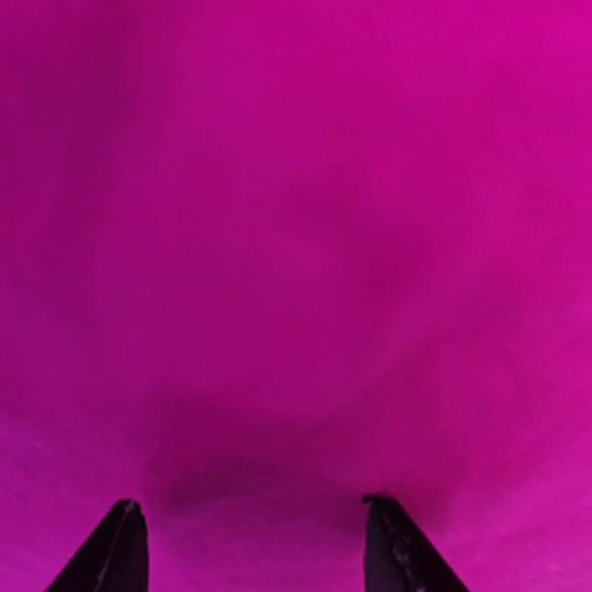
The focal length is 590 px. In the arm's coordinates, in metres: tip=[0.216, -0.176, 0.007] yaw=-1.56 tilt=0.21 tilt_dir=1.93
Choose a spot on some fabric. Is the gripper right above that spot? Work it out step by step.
Fabric: pixel (243, 179)
Going straight down, the gripper lands at: (261, 507)
Gap right in the picture ~ -0.002 m
Gap up in the picture ~ 0.063 m
Picture right, in the arm's axes = (cos(yaw), sin(yaw)) = (cos(-1.56), sin(-1.56)) = (0.011, -1.000)
Picture up, in the arm's axes = (-sin(yaw), cos(yaw)) = (1.000, 0.011)
Move = gap right * picture right + gap up * picture up = -0.002 * (0.011, -1.000) + 0.063 * (1.000, 0.011) = (0.063, 0.003) m
Goal = tip + move = (0.216, -0.176) + (0.063, 0.003) = (0.279, -0.173) m
Distance to move = sqrt(0.063**2 + 0.003**2) = 0.063 m
Lined up (within 0.02 m)? 0.063 >= 0.02, so no
